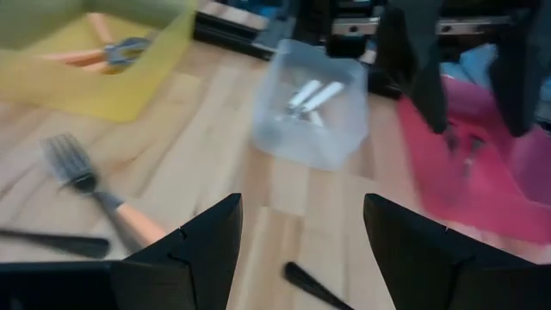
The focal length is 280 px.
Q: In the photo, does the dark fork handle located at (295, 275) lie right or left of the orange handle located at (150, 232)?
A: right
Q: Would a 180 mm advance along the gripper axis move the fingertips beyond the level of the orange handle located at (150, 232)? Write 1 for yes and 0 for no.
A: 1
